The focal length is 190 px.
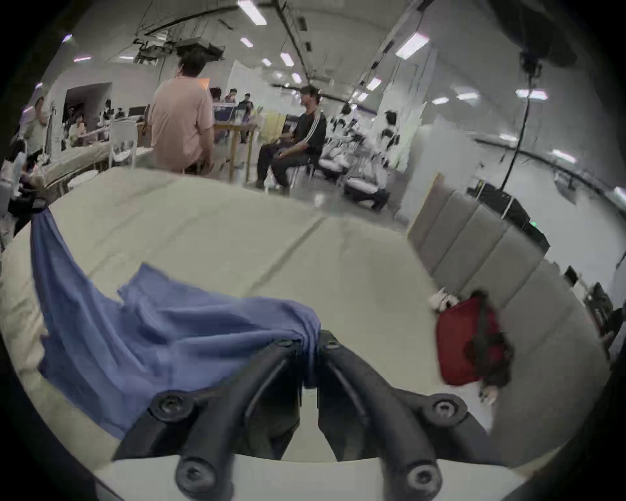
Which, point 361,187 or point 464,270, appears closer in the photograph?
point 464,270

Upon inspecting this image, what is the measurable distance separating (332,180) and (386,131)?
1.472 meters

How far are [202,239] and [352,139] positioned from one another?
10.629 feet

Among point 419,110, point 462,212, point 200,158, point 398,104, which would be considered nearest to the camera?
point 462,212

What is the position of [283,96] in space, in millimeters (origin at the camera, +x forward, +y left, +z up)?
(5668, 1190, 6166)

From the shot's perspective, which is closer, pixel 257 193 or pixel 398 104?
pixel 257 193

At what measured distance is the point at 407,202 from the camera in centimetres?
265.1

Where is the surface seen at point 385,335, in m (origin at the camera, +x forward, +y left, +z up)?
(0.385, -0.170, -0.198)

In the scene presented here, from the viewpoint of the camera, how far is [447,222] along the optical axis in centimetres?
61.6

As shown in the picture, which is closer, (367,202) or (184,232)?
(184,232)

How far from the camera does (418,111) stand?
93.33 inches

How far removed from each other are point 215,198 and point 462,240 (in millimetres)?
953

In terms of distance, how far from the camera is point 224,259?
1.411ft

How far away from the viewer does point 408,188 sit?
255.2cm

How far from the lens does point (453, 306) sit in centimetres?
42.1

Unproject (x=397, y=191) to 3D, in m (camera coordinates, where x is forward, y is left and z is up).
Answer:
(2.936, -1.481, 1.036)

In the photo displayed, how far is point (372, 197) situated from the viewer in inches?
100.53

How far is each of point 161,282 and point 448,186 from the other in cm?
102.0

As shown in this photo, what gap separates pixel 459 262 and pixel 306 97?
1.926 m

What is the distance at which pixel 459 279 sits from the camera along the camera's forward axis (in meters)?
0.505

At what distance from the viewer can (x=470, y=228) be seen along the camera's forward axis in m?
0.492

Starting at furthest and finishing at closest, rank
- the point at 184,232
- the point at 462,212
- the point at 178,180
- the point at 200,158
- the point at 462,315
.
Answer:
the point at 200,158
the point at 178,180
the point at 462,212
the point at 184,232
the point at 462,315

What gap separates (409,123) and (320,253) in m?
3.637
